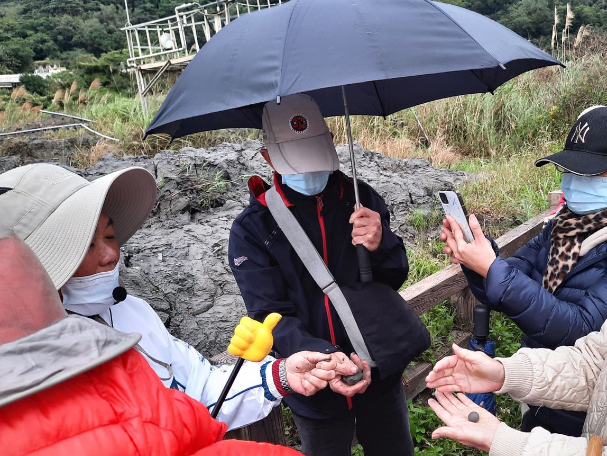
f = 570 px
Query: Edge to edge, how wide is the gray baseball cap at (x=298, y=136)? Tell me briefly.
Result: Around 0.16 m across.
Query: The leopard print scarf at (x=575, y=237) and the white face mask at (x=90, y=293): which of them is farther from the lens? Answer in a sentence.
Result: That's the leopard print scarf.
